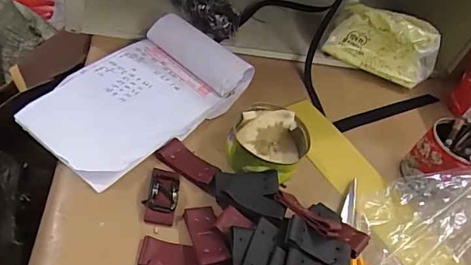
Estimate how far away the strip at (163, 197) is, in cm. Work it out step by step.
Endpoints: (166, 170), (155, 224)
Actual size ≈ 5.2 cm
Apparent size = √((166 − 155)² + (224 − 170)²) = 55 px
Focal length ≈ 420 px
Distance from the camera = focal length × actual size / apparent size = 420 × 5.2 / 55 = 39.7 cm
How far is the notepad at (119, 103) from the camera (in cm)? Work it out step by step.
Endpoints: (52, 154), (220, 45)
Actual size ≈ 23.0 cm
Apparent size = √((220 − 52)² + (154 − 45)²) = 200 px
Distance from the camera = focal length × actual size / apparent size = 420 × 23.0 / 200 = 48.3 cm
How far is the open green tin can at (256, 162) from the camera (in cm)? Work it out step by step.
Endpoints: (229, 131), (307, 152)
Actual size ≈ 8.7 cm
Apparent size = √((307 − 229)² + (152 − 131)²) = 81 px
Distance from the camera = focal length × actual size / apparent size = 420 × 8.7 / 81 = 45.1 cm
